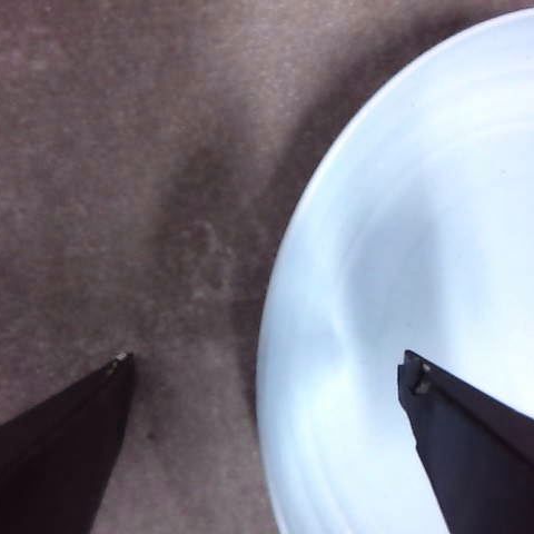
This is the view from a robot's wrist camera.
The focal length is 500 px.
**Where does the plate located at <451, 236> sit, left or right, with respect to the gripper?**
Right.

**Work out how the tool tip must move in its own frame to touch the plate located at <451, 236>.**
Right by 2.2 in / up by 1.0 in / forward by 1.4 in.

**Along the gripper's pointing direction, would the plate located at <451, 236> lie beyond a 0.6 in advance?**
Yes.

